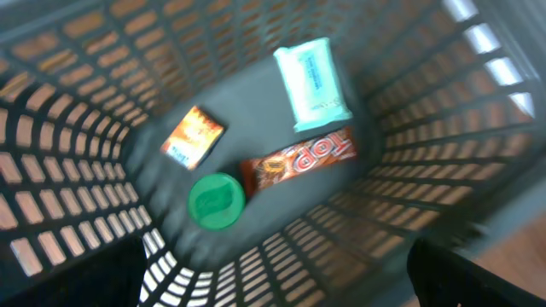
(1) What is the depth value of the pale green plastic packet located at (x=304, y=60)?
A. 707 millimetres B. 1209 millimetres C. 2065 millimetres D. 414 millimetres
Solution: D
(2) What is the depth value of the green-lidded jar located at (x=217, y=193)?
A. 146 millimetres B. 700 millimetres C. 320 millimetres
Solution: C
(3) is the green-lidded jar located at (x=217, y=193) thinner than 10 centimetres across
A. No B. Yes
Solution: B
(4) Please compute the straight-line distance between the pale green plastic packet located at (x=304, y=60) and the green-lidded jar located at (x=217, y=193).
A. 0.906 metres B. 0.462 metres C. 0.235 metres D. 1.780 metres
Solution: C
